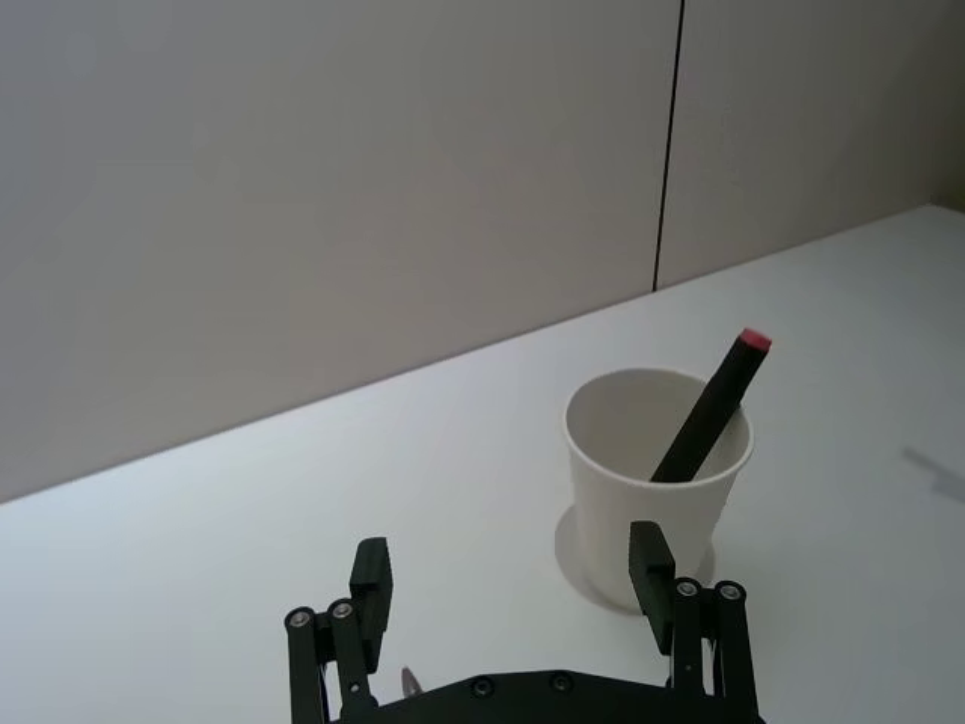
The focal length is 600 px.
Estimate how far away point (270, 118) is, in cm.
39.8
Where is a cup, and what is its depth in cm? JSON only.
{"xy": [661, 490], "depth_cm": 25.2}
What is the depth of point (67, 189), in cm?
36.8
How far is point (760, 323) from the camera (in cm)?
55.6
